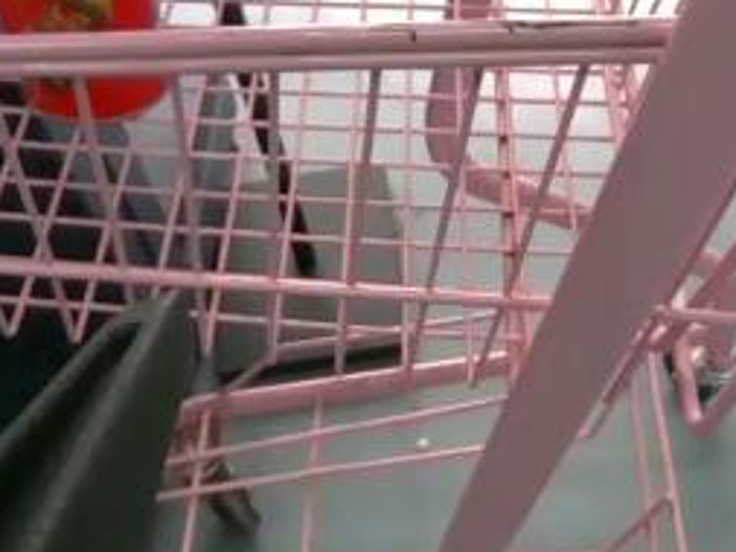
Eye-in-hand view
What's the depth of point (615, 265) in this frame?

It's about 24.1 centimeters away.

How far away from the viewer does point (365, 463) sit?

Estimated at 90.7 centimeters.

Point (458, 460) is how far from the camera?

Estimated at 95.1 centimeters.

